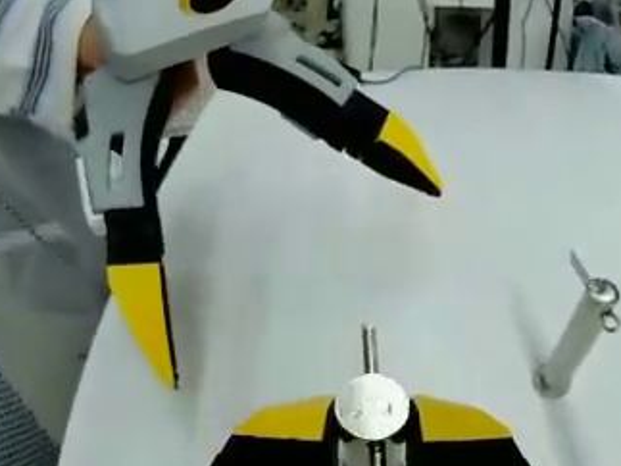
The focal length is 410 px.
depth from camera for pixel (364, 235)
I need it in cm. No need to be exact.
25 cm
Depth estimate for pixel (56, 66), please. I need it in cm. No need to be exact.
17 cm
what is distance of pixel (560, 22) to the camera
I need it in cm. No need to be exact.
152 cm
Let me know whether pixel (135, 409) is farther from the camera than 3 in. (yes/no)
Yes
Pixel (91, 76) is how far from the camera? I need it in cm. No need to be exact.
15 cm
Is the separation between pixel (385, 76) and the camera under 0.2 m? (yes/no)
No
